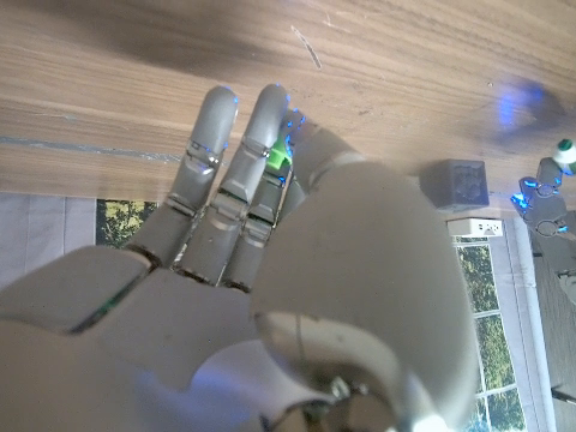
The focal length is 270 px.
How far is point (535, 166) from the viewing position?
14.71 inches

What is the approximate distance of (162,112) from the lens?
0.221 meters

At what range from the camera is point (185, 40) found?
153 mm

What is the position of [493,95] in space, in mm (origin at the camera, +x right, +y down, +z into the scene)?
(155, -84, 216)

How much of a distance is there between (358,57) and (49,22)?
0.563 feet

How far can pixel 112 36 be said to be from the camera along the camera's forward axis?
0.487 ft

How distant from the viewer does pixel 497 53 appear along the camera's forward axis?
174 mm

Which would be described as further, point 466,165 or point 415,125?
point 466,165

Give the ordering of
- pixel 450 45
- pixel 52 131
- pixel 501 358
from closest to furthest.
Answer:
pixel 450 45
pixel 52 131
pixel 501 358

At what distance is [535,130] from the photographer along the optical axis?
274mm

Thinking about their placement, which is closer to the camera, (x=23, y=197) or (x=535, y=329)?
(x=23, y=197)

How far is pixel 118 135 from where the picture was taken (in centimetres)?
25.4

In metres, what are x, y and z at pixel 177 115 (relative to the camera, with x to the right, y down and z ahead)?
(-0.095, -0.079, 0.227)

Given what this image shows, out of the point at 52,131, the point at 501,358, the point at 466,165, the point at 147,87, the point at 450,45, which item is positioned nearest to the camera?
the point at 450,45

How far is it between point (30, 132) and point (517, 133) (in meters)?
0.471

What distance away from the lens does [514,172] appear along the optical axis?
397 millimetres

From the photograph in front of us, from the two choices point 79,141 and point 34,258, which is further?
point 34,258

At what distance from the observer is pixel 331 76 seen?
0.188 meters

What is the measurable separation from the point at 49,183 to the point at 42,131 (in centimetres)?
19.8

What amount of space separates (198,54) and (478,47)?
16.7 centimetres

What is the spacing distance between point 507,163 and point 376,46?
1.011ft

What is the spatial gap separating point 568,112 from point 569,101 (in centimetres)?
2.3

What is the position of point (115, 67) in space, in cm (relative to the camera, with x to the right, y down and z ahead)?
(-11.2, -8.9, 17.1)
